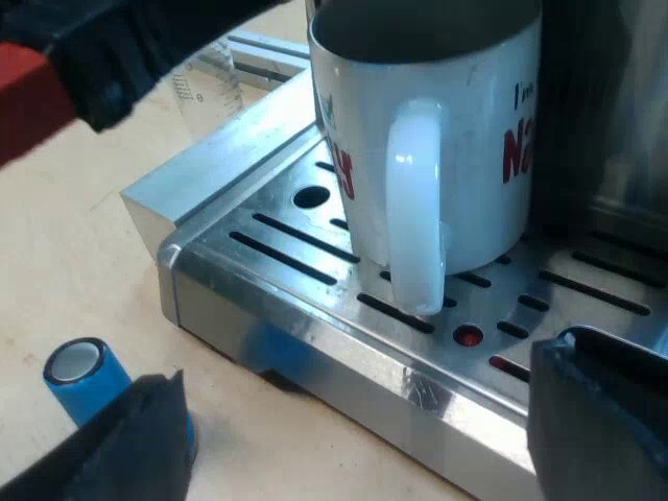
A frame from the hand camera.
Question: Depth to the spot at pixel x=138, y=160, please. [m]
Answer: 0.478 metres

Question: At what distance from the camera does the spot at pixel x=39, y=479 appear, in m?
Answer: 0.078 metres

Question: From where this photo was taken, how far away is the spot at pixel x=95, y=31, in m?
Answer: 0.133 metres

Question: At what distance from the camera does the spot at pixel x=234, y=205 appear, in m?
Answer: 0.321 metres

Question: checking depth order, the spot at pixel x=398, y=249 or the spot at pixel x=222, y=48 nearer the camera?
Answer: the spot at pixel x=398, y=249

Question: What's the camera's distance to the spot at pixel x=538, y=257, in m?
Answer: 0.260 metres

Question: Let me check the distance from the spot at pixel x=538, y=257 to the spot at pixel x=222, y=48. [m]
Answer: 0.260 metres

